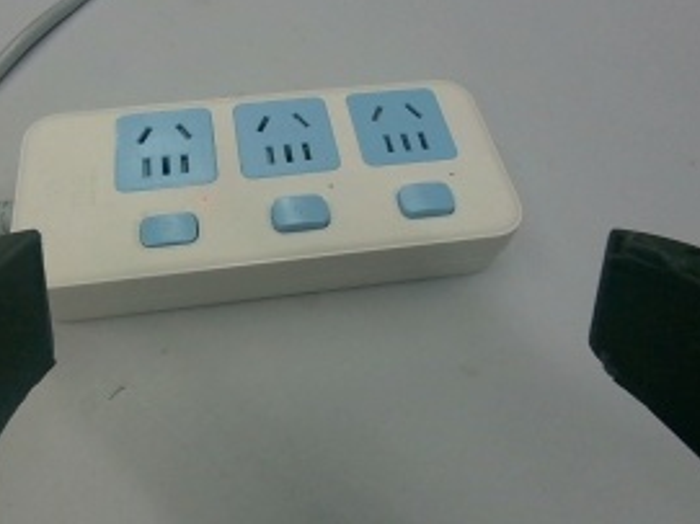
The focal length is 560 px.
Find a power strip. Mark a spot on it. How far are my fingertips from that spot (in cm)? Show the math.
Where the fingertips would meet: pixel (314, 246), depth ~ 11.2 cm
Power strip: pixel (223, 200), depth ~ 18.4 cm
Forward = object depth - fingertip depth = 18.4 - 11.2 = 7.2 cm
Right of the fingertips ~ -2.4 cm
Down from the fingertips ~ -1.1 cm
Distance = sqrt(forward**2 + right**2 + down**2) = sqrt(7.2**2 + (-2.4)**2 + (-1.1)**2) = 7.7 cm
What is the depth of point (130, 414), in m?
0.175
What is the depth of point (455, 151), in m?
0.197
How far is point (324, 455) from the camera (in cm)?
17.0
